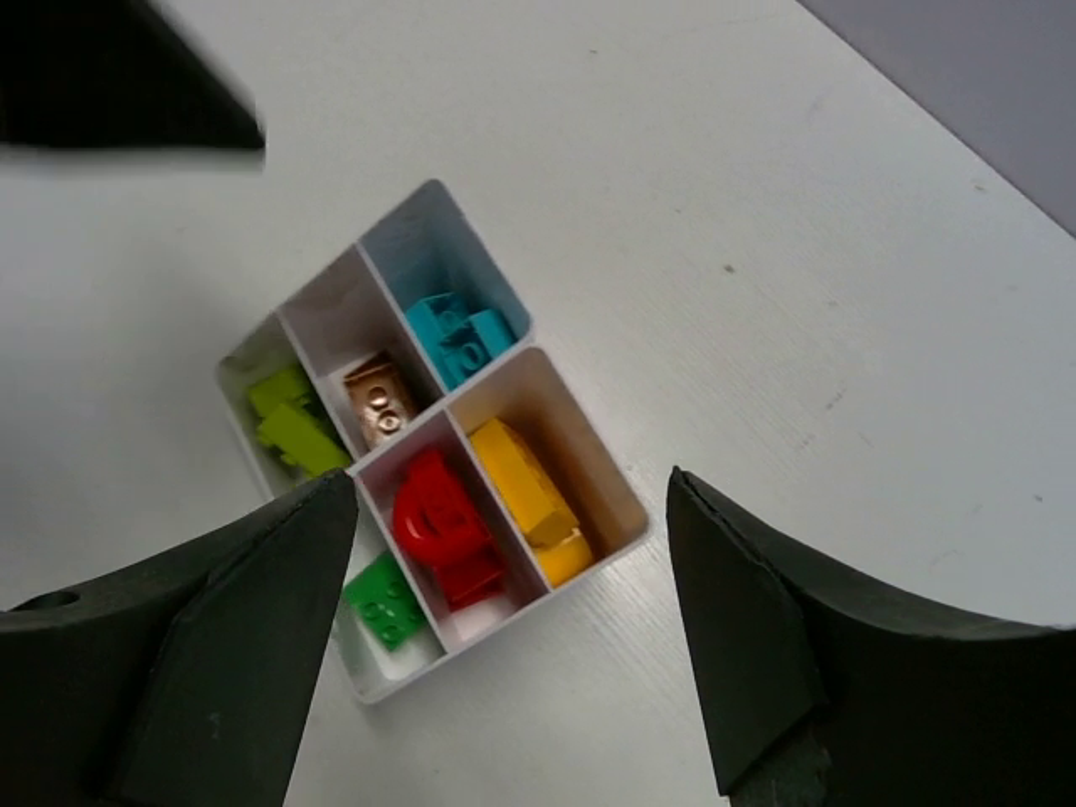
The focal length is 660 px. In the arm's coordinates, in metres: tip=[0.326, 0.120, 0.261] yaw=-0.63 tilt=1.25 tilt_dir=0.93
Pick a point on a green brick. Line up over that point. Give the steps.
Green brick: at (379, 596)
Going straight down, the gripper lands at: (506, 587)
Gap right in the picture ≈ -0.068 m
Gap up in the picture ≈ -0.005 m
Picture right, in the arm's axes = (cos(yaw), sin(yaw)) = (cos(-0.63), sin(-0.63)) = (0.808, -0.589)
Picture up, in the arm's axes = (-sin(yaw), cos(yaw)) = (0.589, 0.808)
Move = gap right × picture right + gap up × picture up = -0.068 × (0.808, -0.589) + (-0.005) × (0.589, 0.808) = (-0.058, 0.036) m
Goal = tip + move = (0.326, 0.120) + (-0.058, 0.036) = (0.268, 0.156) m
Distance to move = √((-0.058)² + 0.036²) = 0.068 m
Lined up before the move (within 0.02 m)? 0.068 ≥ 0.02, so no
